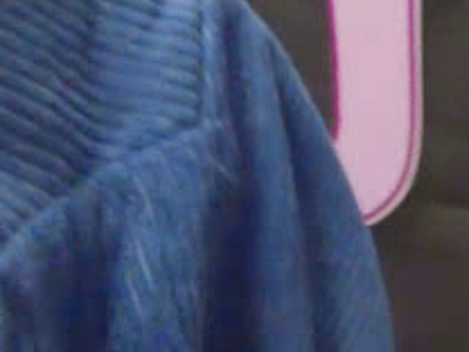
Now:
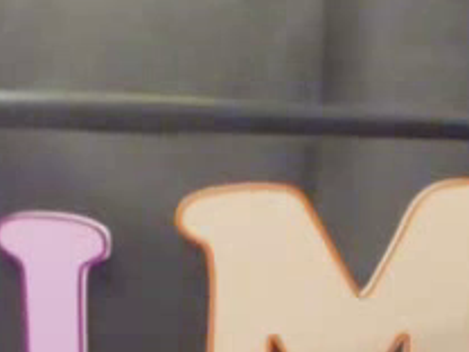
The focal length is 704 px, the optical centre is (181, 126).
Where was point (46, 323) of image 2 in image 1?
[363, 63]
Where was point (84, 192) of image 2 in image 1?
out of view
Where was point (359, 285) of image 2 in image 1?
out of view
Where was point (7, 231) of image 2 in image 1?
out of view
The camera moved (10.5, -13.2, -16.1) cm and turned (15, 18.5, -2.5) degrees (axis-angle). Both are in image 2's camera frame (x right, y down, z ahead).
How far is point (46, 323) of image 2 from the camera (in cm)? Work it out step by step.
Match in image 1: (363, 63)
Lens distortion: too large to triangulate
Depth ≈ 67.8 cm
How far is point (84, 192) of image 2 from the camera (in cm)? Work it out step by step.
Match in image 1: out of view, so can't triangulate
Depth ≈ 70.0 cm
